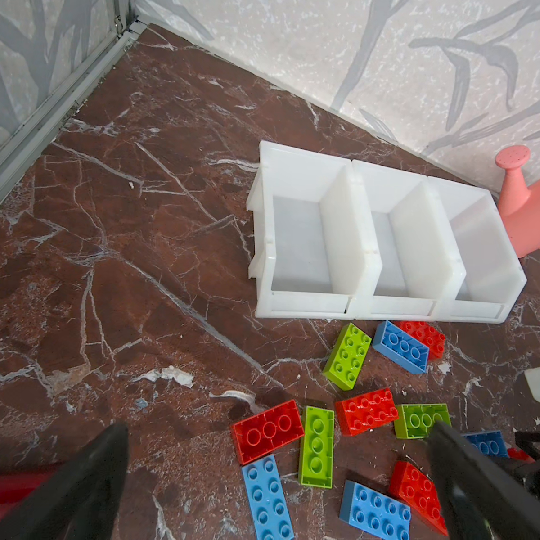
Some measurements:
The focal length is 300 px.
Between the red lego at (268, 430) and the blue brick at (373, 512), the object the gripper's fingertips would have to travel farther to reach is the blue brick.
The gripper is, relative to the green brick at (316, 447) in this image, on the left.
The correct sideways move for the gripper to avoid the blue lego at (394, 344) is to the left.
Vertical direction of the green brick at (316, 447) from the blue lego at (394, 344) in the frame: down
